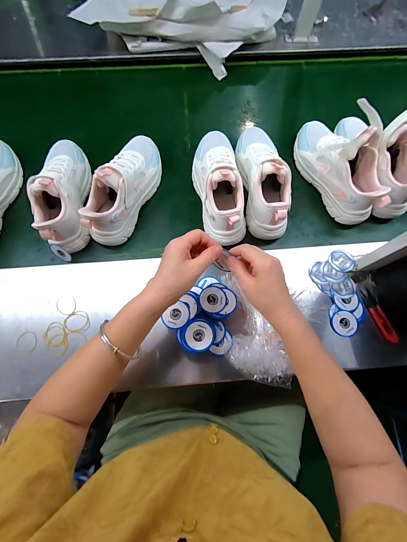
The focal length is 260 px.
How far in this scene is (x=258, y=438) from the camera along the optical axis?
0.527 metres

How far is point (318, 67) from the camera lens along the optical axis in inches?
26.59

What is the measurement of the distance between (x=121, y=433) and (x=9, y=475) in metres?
0.265

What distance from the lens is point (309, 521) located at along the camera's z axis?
0.248 m

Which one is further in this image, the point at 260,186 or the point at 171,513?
the point at 260,186

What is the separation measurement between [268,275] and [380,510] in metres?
0.248

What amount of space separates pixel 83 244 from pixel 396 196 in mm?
642

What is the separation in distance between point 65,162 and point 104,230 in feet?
0.515

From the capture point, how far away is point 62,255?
0.518 meters

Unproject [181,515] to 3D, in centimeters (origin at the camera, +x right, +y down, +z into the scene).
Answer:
(-2.2, 25.1, 27.0)

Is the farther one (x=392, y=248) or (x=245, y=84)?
(x=245, y=84)

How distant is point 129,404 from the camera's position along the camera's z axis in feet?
1.816

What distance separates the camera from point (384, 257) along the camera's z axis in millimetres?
430

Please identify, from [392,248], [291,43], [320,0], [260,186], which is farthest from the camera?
[291,43]

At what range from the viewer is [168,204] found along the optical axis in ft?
1.897

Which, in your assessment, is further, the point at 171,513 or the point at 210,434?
the point at 210,434

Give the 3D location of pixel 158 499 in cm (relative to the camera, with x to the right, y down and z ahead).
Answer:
(-4.4, 22.0, 25.3)

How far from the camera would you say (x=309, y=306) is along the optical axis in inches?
19.10

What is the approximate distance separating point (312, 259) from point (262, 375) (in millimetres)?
245

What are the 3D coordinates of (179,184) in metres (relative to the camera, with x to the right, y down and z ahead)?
(-0.055, -0.200, 0.586)

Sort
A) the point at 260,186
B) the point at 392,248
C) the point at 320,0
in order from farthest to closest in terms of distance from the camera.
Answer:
the point at 320,0
the point at 260,186
the point at 392,248

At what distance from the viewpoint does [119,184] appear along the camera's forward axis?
47.4 centimetres

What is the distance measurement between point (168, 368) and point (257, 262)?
1.086 feet
